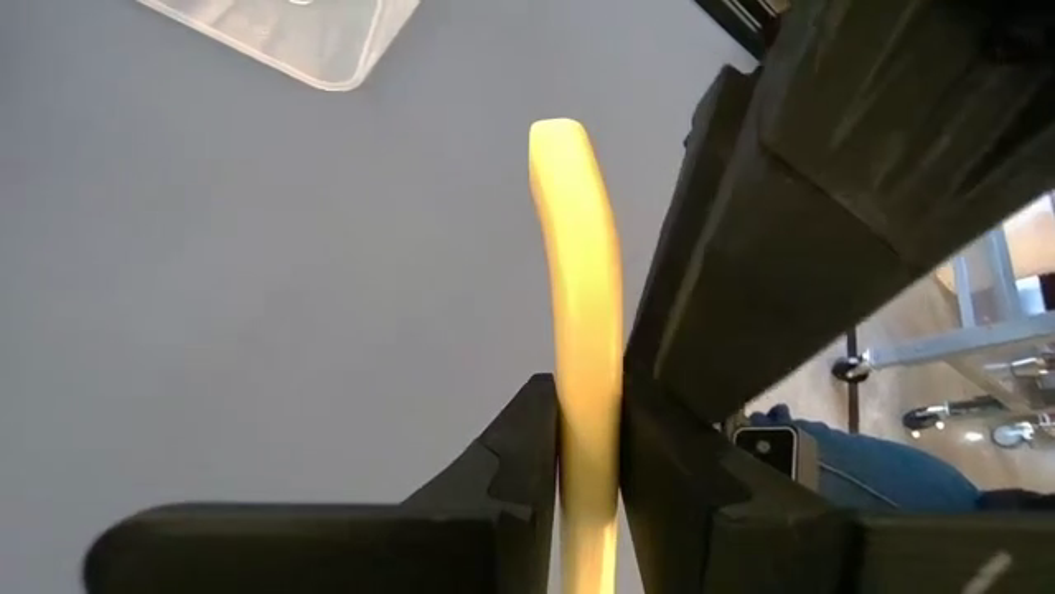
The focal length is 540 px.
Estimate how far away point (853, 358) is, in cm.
198.7
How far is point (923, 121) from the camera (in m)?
0.070
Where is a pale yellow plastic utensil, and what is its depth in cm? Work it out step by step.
Position in the image: (569, 192)
Endpoints: (556, 358), (622, 353)
Apparent size = sqrt((622 - 556)^2 + (358 - 353)^2) = 66 px
True size: about 1.1 cm
Distance from the camera = focal length * true size / apparent size = 540 * 1.1 / 66 = 9.0 cm
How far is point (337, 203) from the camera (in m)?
0.256
